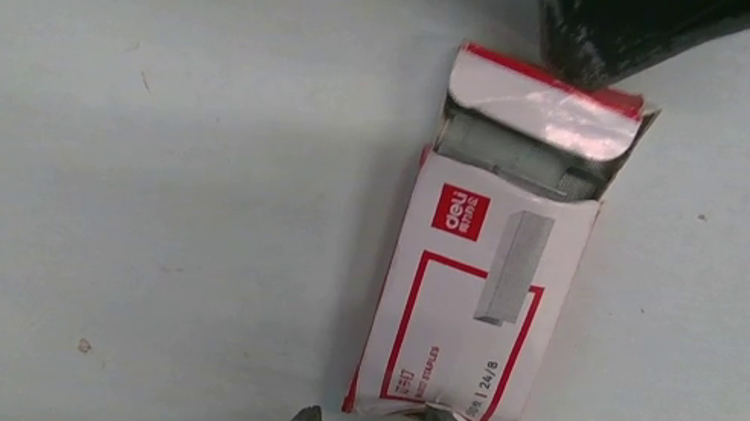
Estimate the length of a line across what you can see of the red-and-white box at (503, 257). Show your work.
Actual span ≈ 3.7 cm
Edges: (405, 224), (570, 280)
Span in pixels = √((570 - 405)² + (280 - 224)²) = 174 px
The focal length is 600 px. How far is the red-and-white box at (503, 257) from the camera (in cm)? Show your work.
Distance = focal length × actual span / span in pixels = 600 × 3.7 / 174 = 12.8 cm
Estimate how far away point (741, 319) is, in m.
0.133
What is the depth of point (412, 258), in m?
0.128
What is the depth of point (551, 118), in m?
0.116
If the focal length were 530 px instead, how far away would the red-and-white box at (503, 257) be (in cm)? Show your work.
Distance = focal length × actual span / span in pixels = 530 × 3.7 / 174 = 11.3 cm
